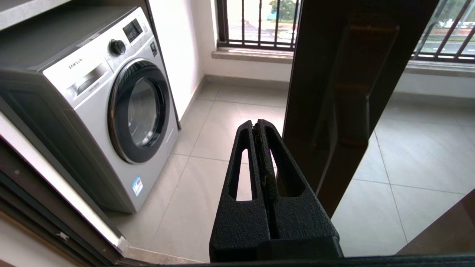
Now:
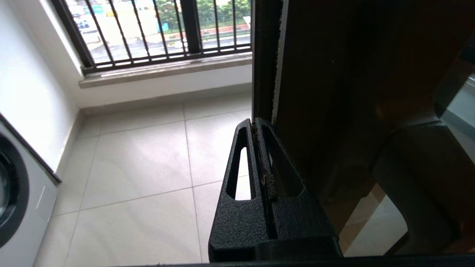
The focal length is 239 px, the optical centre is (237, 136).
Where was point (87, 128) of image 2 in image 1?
[205, 92]
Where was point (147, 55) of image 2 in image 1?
[274, 41]
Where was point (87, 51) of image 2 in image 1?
[225, 27]
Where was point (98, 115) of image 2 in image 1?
[216, 83]
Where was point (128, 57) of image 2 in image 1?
[257, 39]
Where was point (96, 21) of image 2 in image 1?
[242, 3]
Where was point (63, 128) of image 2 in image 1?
[192, 87]
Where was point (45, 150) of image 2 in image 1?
[178, 101]
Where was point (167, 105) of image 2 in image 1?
[276, 90]
